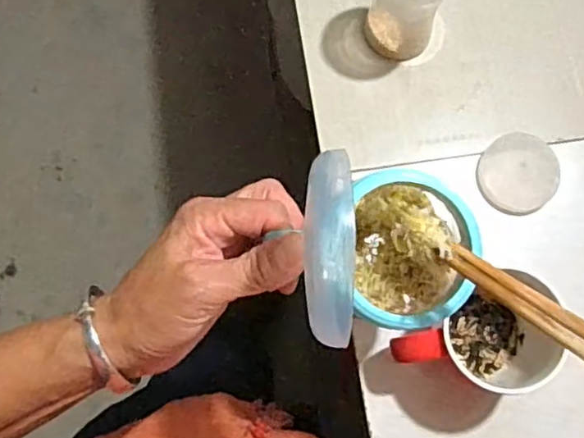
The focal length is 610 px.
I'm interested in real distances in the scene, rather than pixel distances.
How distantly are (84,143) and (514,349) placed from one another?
1078 mm

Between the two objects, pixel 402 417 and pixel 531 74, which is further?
pixel 531 74

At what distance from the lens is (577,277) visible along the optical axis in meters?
0.474

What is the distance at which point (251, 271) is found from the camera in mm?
279

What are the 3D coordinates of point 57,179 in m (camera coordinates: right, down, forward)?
(-0.485, -0.088, 1.292)

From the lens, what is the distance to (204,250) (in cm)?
29.9

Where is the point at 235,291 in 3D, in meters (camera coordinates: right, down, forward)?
(-0.024, 0.032, 0.279)

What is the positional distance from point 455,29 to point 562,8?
100 millimetres

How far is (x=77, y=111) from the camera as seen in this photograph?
1304mm

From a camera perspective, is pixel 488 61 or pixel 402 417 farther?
pixel 488 61

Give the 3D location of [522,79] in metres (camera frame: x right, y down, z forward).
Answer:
(0.197, -0.119, 0.495)

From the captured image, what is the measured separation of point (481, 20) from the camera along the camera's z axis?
509 mm

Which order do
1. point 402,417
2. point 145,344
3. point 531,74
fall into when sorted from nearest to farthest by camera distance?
point 145,344 < point 402,417 < point 531,74

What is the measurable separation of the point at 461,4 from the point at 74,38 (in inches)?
43.32

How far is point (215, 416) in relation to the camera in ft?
1.433

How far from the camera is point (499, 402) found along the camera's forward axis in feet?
1.460

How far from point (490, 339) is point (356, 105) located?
211 millimetres

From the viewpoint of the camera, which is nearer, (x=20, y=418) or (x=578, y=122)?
(x=20, y=418)

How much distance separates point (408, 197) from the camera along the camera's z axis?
1.156ft

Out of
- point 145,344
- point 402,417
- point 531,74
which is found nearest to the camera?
point 145,344

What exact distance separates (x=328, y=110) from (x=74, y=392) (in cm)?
29.0

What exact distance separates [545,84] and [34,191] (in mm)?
1090

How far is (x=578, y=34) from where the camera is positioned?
50.3cm
